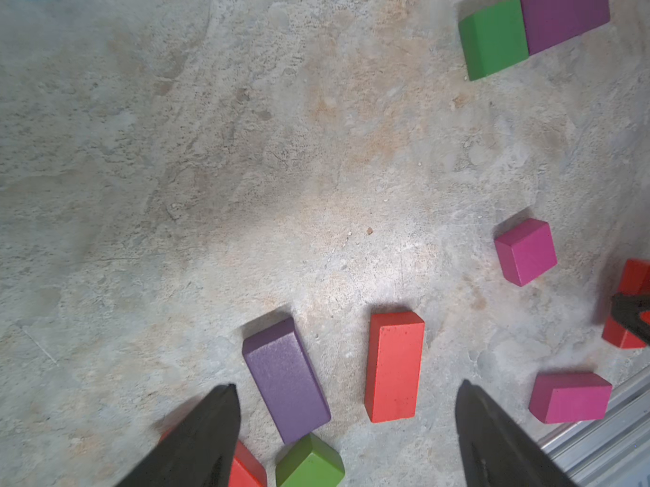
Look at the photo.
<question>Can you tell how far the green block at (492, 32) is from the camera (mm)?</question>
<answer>I'd say 163 millimeters.</answer>
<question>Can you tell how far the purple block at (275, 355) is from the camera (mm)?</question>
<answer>I'd say 164 millimeters.</answer>
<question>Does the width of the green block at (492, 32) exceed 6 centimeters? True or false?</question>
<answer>False</answer>
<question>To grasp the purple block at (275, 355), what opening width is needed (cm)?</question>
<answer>2.9 centimeters or so.</answer>
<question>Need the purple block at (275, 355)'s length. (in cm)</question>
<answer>I'd guess 6.1 centimeters.</answer>
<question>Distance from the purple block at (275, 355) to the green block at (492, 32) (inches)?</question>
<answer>I'd say 7.5 inches.</answer>
